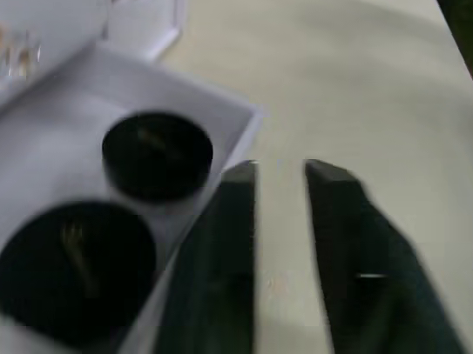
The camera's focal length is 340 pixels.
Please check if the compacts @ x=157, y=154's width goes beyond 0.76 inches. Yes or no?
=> Yes.
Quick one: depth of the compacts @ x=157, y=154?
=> The depth is 6.3 inches.
